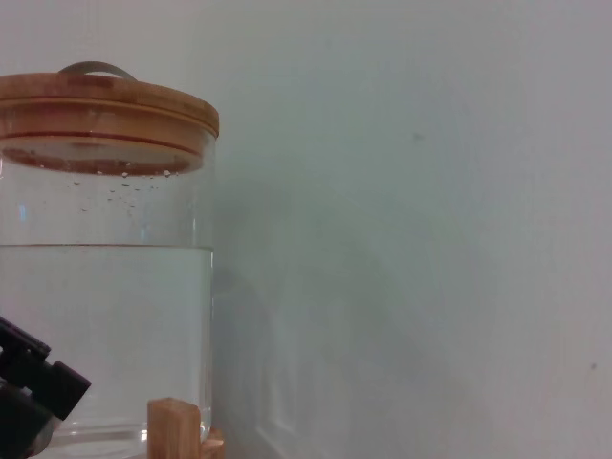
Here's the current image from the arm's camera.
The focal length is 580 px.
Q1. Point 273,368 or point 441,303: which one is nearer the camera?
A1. Point 441,303

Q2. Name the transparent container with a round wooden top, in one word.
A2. Jar

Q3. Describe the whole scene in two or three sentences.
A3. A clear jar with a wooden lid stands at the left against a plain, pale wall, partly filled with clear liquid. A small wooden piece is in front of its base, and a black object, likely part of the gripper, juts in at the lower left. The rest of the view is mostly blank wall.

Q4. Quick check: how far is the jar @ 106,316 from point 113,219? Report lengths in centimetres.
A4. 5.7 centimetres

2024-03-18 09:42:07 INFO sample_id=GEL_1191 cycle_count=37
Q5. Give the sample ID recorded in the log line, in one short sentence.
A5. The sample ID is GEL_1191.

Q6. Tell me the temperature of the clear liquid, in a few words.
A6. Can't tell from the photo.

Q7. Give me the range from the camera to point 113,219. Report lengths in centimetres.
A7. 34.2 centimetres

